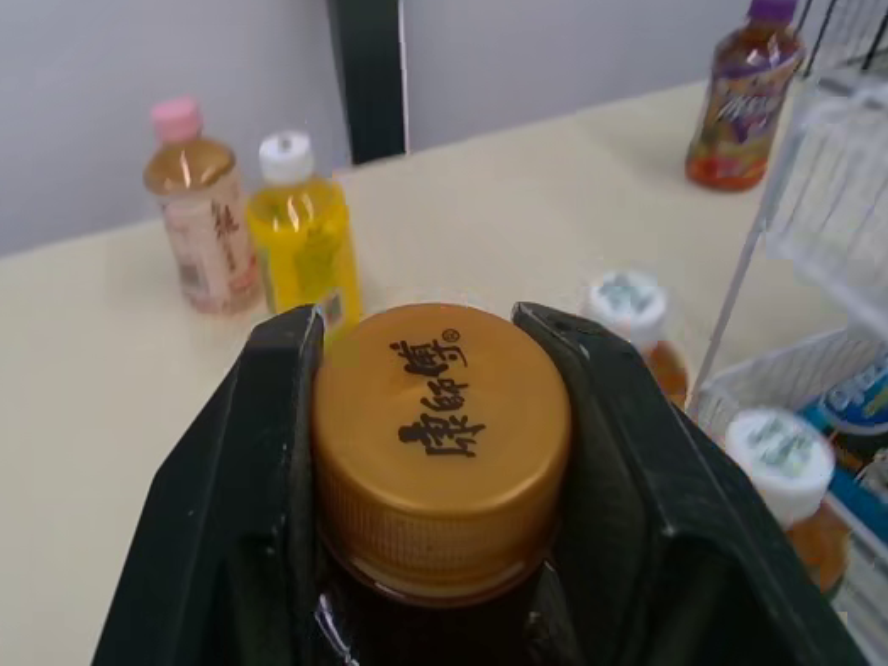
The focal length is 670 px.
Operator: What depth would a depth sensor at the camera report for the cap near 439,404 in centimeters? No need to be exact. Use a full sentence.
Robot: The depth at the cap near 439,404 is 7 cm.
Operator: What depth would a depth sensor at the camera report for the purple-capped bottle in centimeters? No need to be exact. Use a full sentence.
Robot: The depth at the purple-capped bottle is 48 cm.
Operator: Let me know whether the cap near 439,404 exceeds 1 cm in width. Return a boolean.
Robot: True
Operator: How far is the purple-capped bottle near 756,60 to the cap near 439,404 in centimeters? No need to be exact. Reply in plain English.
Robot: Straight-line distance, the purple-capped bottle near 756,60 to the cap near 439,404: 52 cm.
